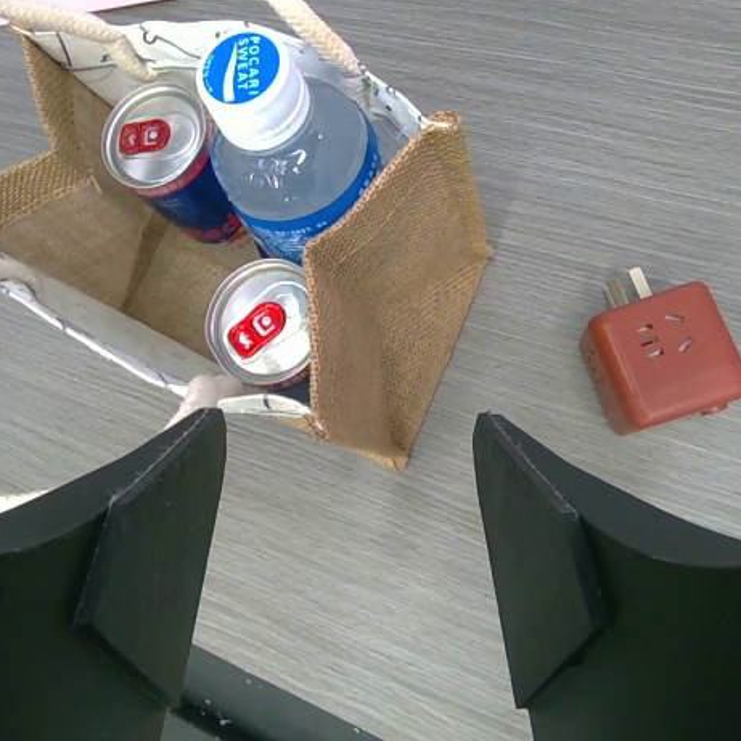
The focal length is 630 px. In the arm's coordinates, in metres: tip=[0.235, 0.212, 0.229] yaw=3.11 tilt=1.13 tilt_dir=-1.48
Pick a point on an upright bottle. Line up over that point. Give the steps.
Upright bottle: pixel (277, 131)
Going straight down, the gripper lands at: (449, 476)
Offset right in the picture ≈ -0.028 m
Offset up in the picture ≈ 0.094 m
Picture right, in the arm's axes = (cos(yaw), sin(yaw)) = (cos(3.11), sin(3.11)) = (-1.000, 0.032)
Picture up, in the arm's axes = (-sin(yaw), cos(yaw)) = (-0.032, -1.000)
Move = offset right × picture right + offset up × picture up = -0.028 × (-1.000, 0.032) + 0.094 × (-0.032, -1.000) = (0.025, -0.095) m
Target = tip + move = (0.235, 0.212) + (0.025, -0.095) = (0.260, 0.117) m
Length of the move = √(0.025² + (-0.095)²) = 0.098 m
Already lined up (within 0.02 m)? 0.098 ≥ 0.02, so no
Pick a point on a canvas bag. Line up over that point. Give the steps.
Canvas bag: pixel (389, 275)
Going straight down, the gripper lands at: (449, 476)
Offset right in the picture ≈ -0.014 m
Offset up in the picture ≈ 0.085 m
Picture right, in the arm's axes = (cos(yaw), sin(yaw)) = (cos(3.11), sin(3.11)) = (-1.000, 0.032)
Picture up, in the arm's axes = (-sin(yaw), cos(yaw)) = (-0.032, -1.000)
Move = offset right × picture right + offset up × picture up = -0.014 × (-1.000, 0.032) + 0.085 × (-0.032, -1.000) = (0.011, -0.085) m
Target = tip + move = (0.235, 0.212) + (0.011, -0.085) = (0.246, 0.127) m
Length of the move = √(0.011² + (-0.085)²) = 0.086 m
Already lined up (within 0.02 m)? 0.086 ≥ 0.02, so no
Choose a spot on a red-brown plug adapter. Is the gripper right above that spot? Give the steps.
Red-brown plug adapter: pixel (663, 356)
Going straight down, the gripper lands at: (449, 476)
Offset right in the picture ≈ 0.104 m
Offset up in the picture ≈ 0.049 m
Picture right, in the arm's axes = (cos(yaw), sin(yaw)) = (cos(3.11), sin(3.11)) = (-1.000, 0.032)
Picture up, in the arm's axes = (-sin(yaw), cos(yaw)) = (-0.032, -1.000)
Move = offset right × picture right + offset up × picture up = 0.104 × (-1.000, 0.032) + 0.049 × (-0.032, -1.000) = (-0.106, -0.046) m
Target = tip + move = (0.235, 0.212) + (-0.106, -0.046) = (0.129, 0.166) m
Length of the move = √((-0.106)² + (-0.046)²) = 0.116 m
Lined up (within 0.02 m)? 0.116 ≥ 0.02, so no
